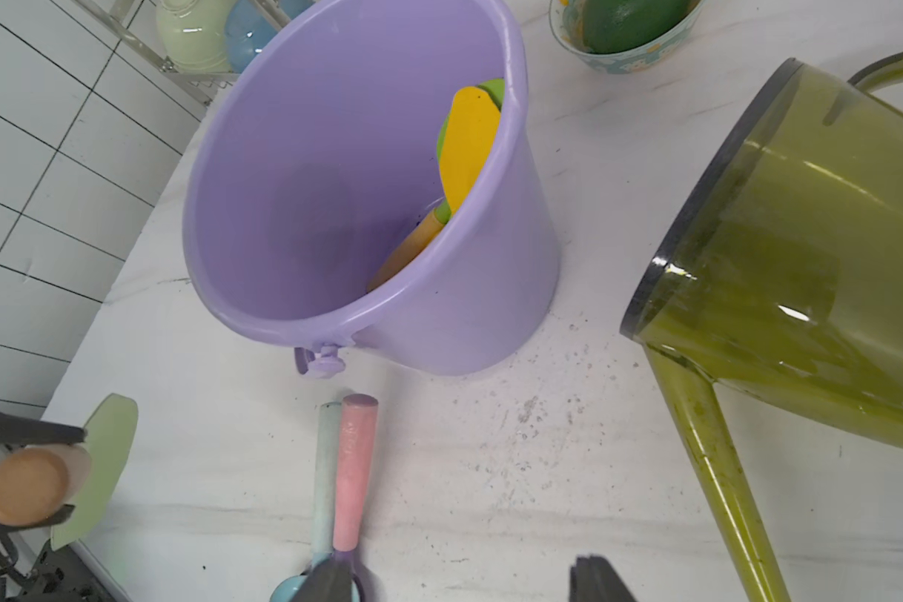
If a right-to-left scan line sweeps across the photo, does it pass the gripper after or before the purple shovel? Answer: before
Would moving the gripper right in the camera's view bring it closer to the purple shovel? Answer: no
